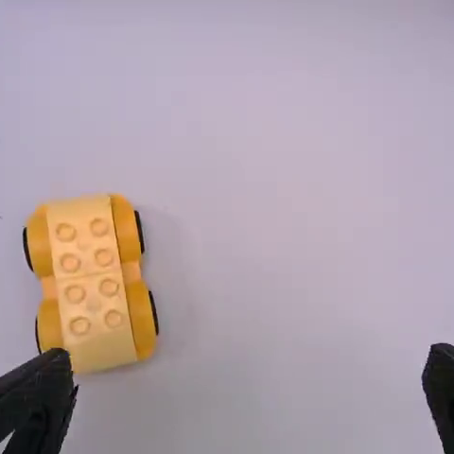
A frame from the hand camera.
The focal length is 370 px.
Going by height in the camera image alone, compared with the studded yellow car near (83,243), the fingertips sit lower.
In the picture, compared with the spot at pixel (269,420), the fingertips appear higher.
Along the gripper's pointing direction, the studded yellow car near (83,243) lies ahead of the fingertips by 3.7 in.
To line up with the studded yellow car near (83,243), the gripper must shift left.
